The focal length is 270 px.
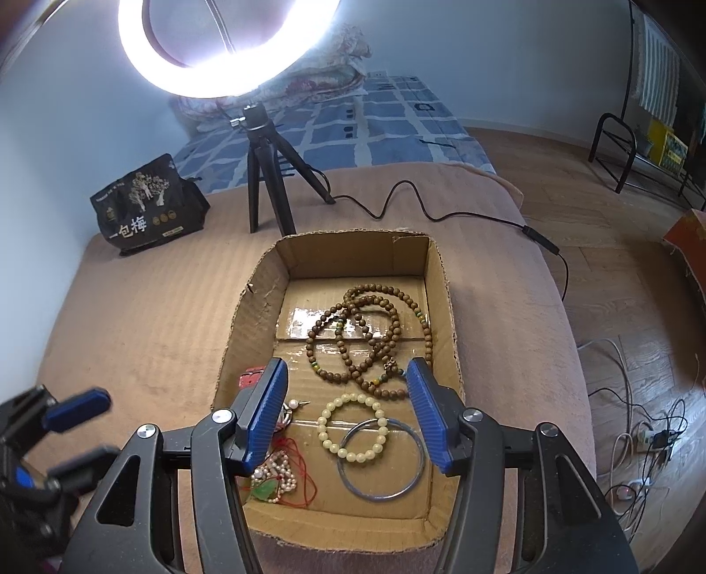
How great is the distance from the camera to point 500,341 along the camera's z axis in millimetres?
235

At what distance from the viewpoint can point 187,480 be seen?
18.8 centimetres

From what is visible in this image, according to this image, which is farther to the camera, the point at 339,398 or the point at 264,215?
the point at 264,215

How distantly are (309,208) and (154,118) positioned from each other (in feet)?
2.85

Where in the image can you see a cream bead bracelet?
[353,428]

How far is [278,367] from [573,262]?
0.92 metres

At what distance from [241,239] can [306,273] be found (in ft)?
0.49

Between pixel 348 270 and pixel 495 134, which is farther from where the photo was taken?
pixel 495 134

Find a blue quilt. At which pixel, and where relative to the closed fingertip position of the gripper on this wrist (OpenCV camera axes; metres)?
[380, 118], offset (0.087, -0.506, 0.492)

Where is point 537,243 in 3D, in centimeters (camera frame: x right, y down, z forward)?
(26.7, -7.0, 31.0)

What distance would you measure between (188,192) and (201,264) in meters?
0.13

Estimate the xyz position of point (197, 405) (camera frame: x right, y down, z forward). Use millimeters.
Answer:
(-158, 119, 237)

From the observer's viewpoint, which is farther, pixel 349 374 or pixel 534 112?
pixel 534 112

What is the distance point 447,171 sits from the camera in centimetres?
40.5

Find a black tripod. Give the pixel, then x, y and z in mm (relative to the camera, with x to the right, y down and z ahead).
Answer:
[273,181], at (-82, -124, 275)

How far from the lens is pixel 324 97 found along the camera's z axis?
79.9 centimetres

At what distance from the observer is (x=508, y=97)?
1.02 metres

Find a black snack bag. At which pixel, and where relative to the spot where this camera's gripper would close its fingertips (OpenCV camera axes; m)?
(145, 202), offset (-0.354, -0.194, 0.228)

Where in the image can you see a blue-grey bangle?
(381, 458)

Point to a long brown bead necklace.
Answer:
(366, 336)

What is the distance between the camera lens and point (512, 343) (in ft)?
0.76

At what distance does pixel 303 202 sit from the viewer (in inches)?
16.02

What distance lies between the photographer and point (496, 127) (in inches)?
46.82
